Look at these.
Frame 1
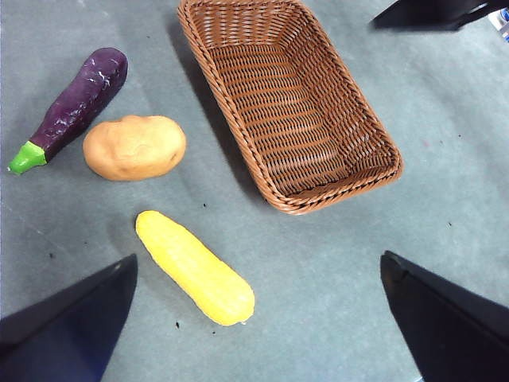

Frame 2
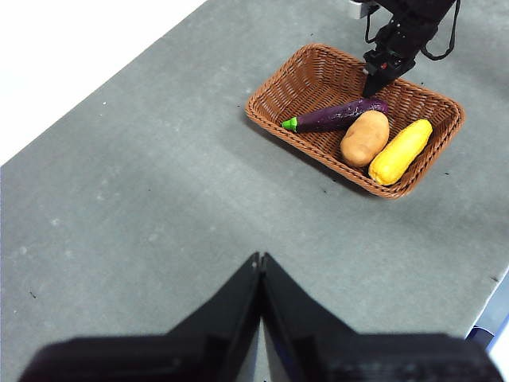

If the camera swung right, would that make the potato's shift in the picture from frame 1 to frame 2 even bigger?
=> no
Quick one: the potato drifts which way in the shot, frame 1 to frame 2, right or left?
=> right
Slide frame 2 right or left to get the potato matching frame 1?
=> left
